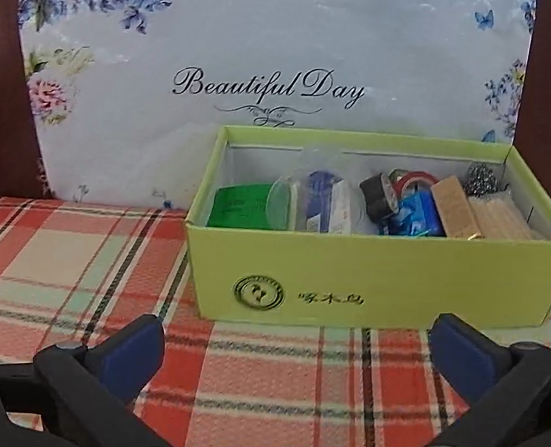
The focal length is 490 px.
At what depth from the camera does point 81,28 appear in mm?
398

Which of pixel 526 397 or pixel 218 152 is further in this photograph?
pixel 218 152

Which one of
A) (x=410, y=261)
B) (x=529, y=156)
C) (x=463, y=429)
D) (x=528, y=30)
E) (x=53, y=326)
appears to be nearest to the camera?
(x=463, y=429)

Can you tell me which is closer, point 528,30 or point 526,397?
point 526,397

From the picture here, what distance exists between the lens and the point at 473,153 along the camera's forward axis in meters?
0.430

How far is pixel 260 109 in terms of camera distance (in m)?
0.435

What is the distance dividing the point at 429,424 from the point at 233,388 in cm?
13.1

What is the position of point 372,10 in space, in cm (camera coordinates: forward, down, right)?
(37.7, -18.1, 8.1)

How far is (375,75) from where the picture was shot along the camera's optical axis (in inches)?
16.04

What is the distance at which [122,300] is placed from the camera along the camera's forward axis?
0.371m

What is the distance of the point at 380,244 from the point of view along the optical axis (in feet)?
1.002

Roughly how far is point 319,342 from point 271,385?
0.171 feet

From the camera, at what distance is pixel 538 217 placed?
35.7 cm

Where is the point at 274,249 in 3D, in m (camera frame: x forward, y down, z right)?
(0.315, 0.017, -0.001)

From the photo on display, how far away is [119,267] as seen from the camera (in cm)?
40.3

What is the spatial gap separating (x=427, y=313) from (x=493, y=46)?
24.4 centimetres

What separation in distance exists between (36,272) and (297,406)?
0.255 meters
